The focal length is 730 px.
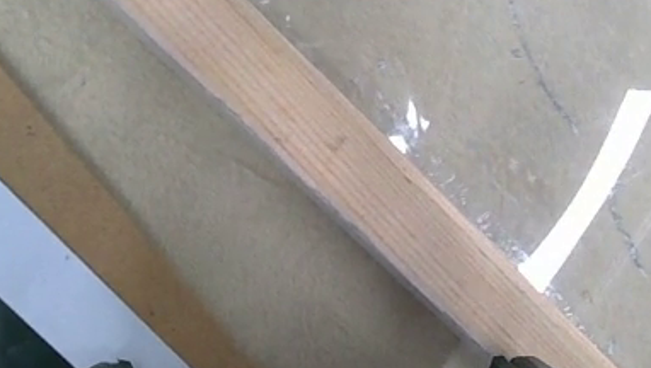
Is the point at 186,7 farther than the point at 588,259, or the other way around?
the point at 588,259

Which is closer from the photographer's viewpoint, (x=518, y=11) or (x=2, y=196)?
(x=2, y=196)

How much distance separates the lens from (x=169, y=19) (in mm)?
150

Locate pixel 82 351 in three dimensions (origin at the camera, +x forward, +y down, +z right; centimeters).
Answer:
(15.0, 3.5, -5.0)

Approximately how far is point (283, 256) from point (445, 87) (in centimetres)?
5.2

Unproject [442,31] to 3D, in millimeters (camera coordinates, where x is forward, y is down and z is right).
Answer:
(164, -33, 26)

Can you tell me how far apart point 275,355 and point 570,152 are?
82mm

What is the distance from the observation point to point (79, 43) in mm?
151

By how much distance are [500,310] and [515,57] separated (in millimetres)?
57

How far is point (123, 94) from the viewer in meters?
0.153

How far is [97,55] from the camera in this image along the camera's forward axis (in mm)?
152

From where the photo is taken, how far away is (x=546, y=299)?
0.169 meters

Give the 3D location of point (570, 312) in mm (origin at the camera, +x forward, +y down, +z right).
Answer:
(171, 31, 59)

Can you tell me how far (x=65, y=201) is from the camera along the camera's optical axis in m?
0.148

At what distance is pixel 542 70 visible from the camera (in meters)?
0.168

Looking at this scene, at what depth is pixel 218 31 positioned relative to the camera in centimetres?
15.1

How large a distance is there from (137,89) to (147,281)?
0.039 metres

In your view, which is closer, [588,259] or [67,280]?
[67,280]

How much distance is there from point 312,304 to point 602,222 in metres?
0.072

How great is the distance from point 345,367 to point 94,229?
6.1 centimetres

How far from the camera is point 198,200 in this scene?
156 millimetres
